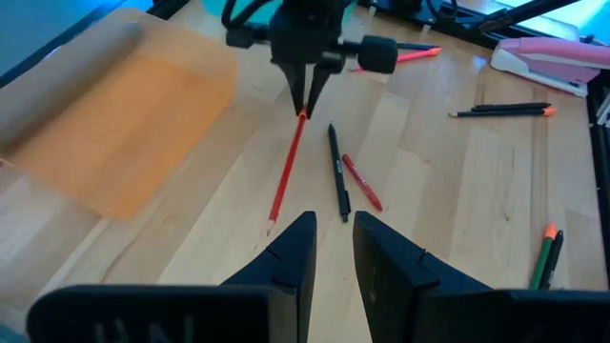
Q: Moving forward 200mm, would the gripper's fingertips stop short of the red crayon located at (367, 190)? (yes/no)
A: Yes.
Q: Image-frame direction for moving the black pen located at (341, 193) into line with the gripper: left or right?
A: Left.
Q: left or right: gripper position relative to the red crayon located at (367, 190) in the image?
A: Left.
